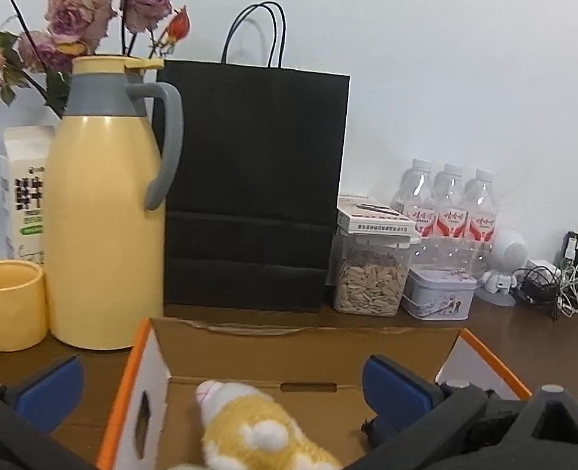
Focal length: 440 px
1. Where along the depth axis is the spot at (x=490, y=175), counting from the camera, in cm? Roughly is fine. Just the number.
70
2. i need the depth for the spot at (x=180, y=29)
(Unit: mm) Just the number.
398
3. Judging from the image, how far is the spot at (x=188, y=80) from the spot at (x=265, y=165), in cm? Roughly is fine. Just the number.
15
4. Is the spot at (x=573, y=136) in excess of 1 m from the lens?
Nope.
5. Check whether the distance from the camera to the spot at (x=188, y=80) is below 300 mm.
Nope.
